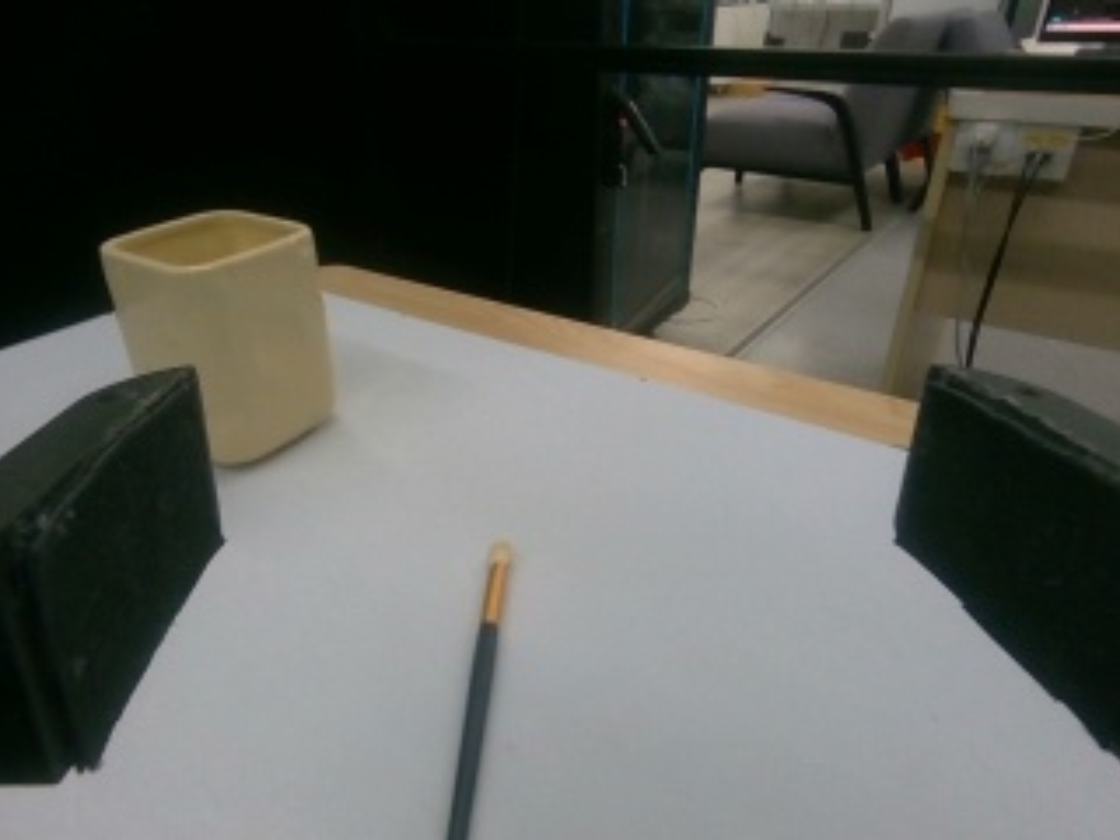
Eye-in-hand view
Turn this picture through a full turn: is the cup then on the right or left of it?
left
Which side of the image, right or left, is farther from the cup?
right
